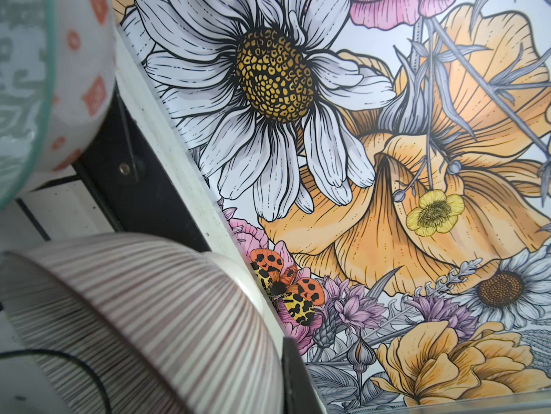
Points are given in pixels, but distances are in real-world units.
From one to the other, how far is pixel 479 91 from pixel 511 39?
4.5 cm

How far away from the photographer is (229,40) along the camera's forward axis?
27.4 centimetres

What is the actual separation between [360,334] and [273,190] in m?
0.263

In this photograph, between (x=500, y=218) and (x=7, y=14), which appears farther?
(x=500, y=218)

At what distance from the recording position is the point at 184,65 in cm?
29.0

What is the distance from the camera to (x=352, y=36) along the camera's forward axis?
257mm

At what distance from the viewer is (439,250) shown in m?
0.312

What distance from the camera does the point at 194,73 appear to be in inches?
11.44

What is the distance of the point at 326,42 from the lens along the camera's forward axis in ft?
0.858

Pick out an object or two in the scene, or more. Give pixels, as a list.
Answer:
- pink ribbed bowl (143, 323)

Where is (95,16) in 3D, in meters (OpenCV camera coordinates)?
(-0.047, -0.046, 0.062)

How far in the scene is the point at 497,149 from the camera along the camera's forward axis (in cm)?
26.9

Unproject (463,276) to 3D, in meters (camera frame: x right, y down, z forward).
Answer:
(0.258, 0.090, 0.319)

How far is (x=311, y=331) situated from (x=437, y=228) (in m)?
0.242

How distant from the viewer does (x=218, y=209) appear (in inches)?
13.21

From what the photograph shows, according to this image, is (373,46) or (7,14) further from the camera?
(373,46)

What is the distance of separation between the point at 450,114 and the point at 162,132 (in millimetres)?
318

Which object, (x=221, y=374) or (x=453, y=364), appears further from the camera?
(x=453, y=364)
